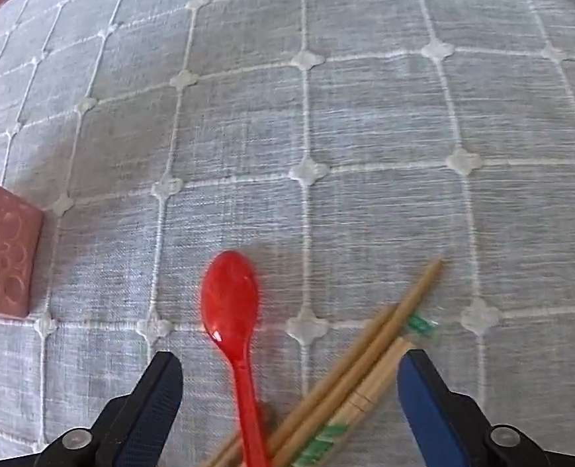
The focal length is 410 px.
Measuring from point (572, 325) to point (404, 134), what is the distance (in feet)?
0.373

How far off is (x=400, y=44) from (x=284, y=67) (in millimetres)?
64

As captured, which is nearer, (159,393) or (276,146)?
(159,393)

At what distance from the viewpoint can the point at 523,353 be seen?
13.9 cm

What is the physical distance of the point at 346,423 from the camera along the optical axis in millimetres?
142

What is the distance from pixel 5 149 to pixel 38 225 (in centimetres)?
8.7

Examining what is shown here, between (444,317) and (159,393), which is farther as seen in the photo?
(444,317)

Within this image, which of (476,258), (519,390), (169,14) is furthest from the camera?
(169,14)

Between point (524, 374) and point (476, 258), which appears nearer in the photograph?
point (524, 374)

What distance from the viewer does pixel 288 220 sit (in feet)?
0.588

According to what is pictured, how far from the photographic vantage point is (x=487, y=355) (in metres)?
0.142

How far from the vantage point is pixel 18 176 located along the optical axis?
229 millimetres

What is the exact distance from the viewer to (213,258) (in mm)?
181

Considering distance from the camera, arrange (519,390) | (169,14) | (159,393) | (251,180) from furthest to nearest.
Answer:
(169,14)
(251,180)
(519,390)
(159,393)

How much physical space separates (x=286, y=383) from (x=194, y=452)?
0.052m

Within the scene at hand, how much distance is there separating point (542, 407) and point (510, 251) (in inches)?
2.61

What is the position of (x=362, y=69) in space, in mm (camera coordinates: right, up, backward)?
(39, 85, -196)

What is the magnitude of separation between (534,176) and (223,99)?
0.160m

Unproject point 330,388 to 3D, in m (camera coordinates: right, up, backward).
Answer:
(0.017, -0.060, -0.150)

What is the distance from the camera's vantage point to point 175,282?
18.1 cm

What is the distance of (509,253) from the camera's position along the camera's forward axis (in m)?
0.153

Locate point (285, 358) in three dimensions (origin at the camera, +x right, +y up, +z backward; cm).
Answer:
(-0.1, -5.1, -16.0)

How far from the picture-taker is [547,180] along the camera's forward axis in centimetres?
15.8
